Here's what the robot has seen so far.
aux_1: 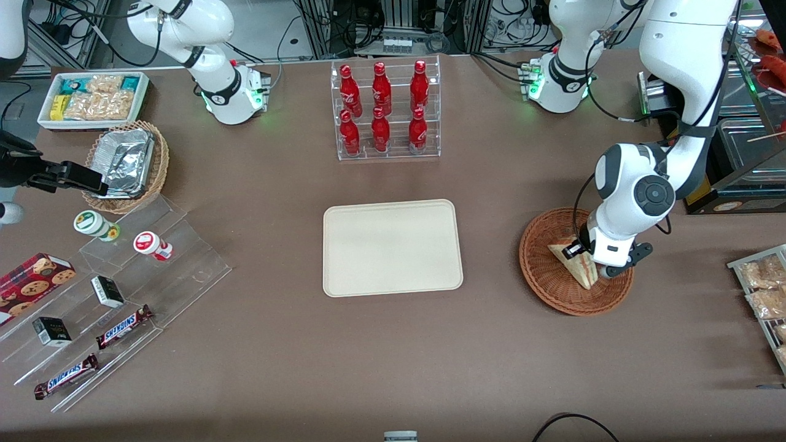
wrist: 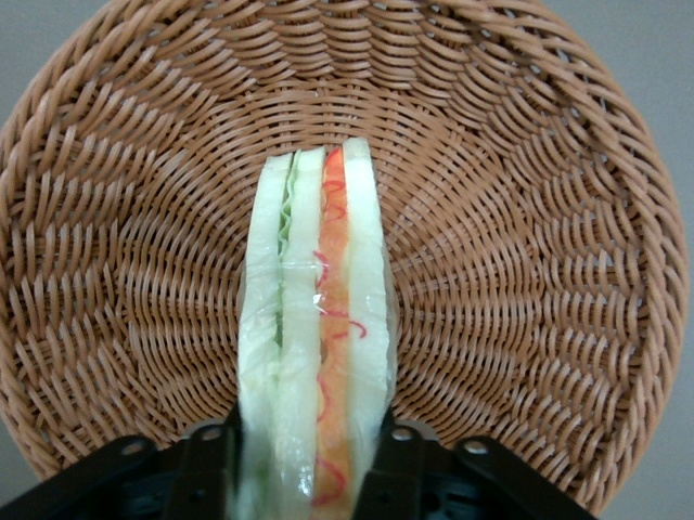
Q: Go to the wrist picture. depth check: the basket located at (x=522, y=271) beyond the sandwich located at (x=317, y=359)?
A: Yep.
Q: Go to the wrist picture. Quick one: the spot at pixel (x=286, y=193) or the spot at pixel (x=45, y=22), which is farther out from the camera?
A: spot at pixel (x=45, y=22)
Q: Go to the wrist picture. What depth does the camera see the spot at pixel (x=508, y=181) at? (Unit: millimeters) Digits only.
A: 201
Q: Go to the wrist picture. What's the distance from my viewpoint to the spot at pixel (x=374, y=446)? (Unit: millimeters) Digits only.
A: 124
